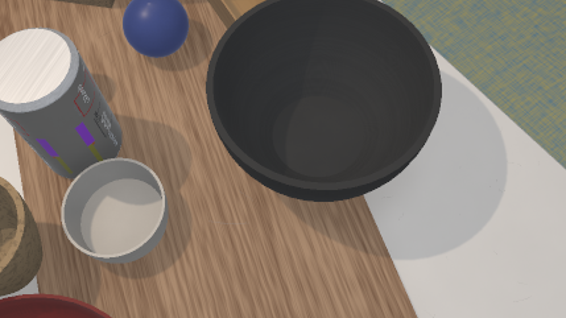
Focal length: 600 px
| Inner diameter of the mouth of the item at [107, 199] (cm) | 7.3 cm |
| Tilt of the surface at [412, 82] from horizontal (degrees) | 73 deg |
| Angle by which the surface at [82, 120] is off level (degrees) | 90 deg |
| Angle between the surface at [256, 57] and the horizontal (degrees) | 68 deg |
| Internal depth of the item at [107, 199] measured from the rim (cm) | 2.9 cm |
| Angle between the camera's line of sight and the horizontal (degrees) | 66 deg |
